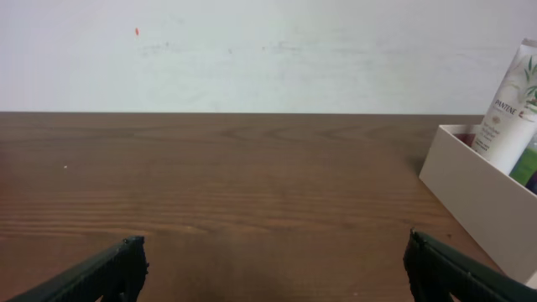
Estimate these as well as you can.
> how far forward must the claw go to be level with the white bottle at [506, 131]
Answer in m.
0.211 m
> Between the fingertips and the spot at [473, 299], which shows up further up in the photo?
The fingertips
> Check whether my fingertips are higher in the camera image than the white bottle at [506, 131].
No
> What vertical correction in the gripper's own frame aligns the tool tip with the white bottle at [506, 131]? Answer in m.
Down: 0.040 m
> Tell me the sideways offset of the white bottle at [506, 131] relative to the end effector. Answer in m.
Right: 0.264 m
